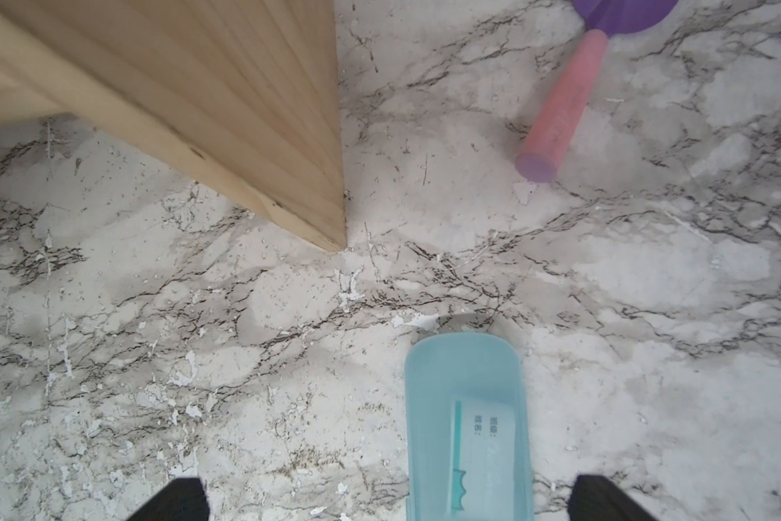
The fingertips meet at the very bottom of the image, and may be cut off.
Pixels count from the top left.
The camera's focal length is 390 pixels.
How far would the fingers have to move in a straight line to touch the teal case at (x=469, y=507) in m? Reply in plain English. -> Measured at the fingertips, my distance to the teal case is 0.175 m.
